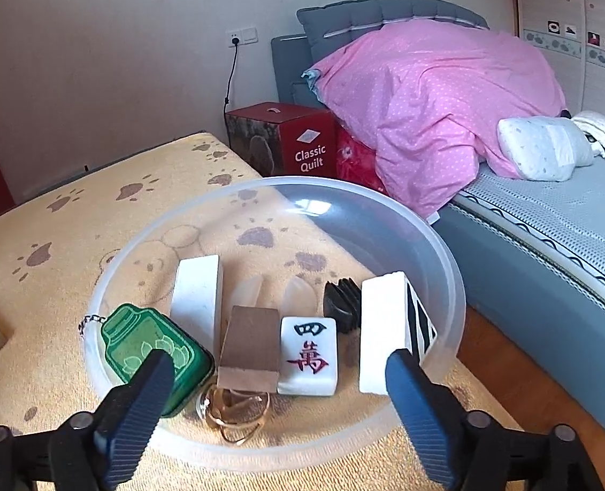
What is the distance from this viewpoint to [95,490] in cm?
4.1

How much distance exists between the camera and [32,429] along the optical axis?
131mm

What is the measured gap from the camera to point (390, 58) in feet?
3.702

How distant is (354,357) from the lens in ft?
0.579

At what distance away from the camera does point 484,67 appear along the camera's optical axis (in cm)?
103.4

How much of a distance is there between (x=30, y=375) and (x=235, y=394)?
16.9 cm

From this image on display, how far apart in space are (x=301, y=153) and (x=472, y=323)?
94.6 centimetres

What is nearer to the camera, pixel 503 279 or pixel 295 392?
pixel 295 392

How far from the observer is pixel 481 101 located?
0.952m

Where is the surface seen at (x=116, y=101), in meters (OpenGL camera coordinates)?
(-0.896, 0.729, -1.328)

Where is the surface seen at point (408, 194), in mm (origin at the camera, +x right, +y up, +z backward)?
(382, 185, -1140)

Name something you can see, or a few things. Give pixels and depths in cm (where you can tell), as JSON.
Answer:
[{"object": "mahjong tile", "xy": [311, 356], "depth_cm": 15.5}, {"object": "red box", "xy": [296, 139], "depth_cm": 132.3}, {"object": "pink quilt", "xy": [430, 102], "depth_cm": 95.1}, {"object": "green bottle-shaped keychain", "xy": [139, 330], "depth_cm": 15.3}, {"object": "brown wooden block", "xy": [251, 350], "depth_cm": 14.9}, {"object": "clear plastic bowl", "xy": [435, 257]}]

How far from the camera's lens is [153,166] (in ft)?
1.441

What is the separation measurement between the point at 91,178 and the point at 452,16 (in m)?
2.487

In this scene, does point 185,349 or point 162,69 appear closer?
point 185,349

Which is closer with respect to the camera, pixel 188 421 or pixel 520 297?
pixel 188 421

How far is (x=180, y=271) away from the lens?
22.0 centimetres

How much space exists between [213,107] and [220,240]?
1564 mm
